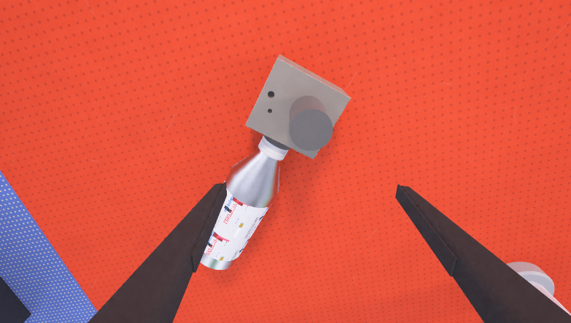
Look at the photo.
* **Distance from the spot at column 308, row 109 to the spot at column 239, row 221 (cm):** 15 centimetres
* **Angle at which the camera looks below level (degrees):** 66 deg
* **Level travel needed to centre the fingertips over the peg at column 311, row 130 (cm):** 1 centimetre
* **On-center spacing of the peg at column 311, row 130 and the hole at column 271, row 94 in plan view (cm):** 4 centimetres
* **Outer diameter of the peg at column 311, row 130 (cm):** 3 centimetres
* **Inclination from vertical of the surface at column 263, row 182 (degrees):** 60 deg
